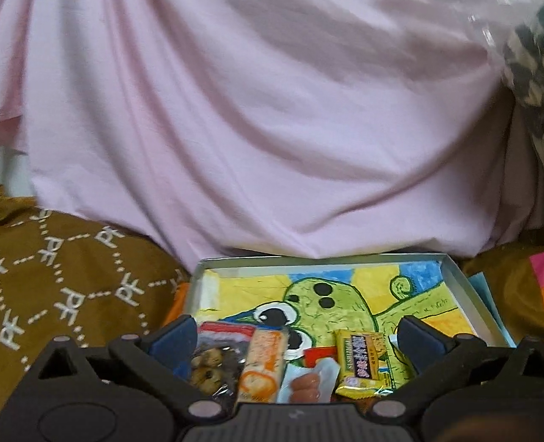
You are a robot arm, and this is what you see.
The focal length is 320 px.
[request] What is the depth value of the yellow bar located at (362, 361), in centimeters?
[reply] 26.4
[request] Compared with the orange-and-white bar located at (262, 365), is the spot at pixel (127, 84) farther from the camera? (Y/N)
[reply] Y
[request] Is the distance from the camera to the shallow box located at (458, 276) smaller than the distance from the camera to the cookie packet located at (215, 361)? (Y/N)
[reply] N
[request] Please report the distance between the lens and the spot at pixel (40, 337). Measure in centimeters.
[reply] 21.9
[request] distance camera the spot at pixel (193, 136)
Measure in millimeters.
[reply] 370
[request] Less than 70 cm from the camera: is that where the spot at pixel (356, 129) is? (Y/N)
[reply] Y
